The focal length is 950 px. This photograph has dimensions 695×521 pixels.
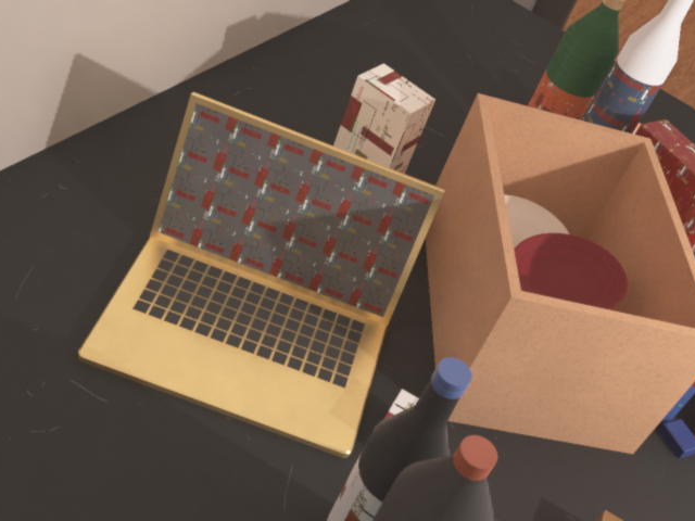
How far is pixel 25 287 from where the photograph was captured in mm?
1106

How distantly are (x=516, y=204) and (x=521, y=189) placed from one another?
3.8 cm

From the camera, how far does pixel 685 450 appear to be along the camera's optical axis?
1195mm

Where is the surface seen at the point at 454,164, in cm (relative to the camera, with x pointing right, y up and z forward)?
(14.7, 13.2, 130.7)

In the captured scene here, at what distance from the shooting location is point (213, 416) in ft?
3.454

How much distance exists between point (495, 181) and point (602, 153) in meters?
0.264

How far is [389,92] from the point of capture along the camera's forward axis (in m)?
1.304

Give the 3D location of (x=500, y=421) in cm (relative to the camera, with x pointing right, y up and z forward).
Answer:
(18.4, -19.5, 114.3)

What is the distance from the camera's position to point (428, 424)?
807mm

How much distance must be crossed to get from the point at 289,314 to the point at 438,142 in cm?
51.1

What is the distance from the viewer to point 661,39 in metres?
1.320

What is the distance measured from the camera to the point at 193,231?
1.192m

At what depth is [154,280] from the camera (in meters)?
1.151

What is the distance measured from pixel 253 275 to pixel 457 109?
609 mm

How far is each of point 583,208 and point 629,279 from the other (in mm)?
163

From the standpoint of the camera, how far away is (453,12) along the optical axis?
190.1 centimetres

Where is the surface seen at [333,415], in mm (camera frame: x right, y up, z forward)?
(-15, -176, 1085)

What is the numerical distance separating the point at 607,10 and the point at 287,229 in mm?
618
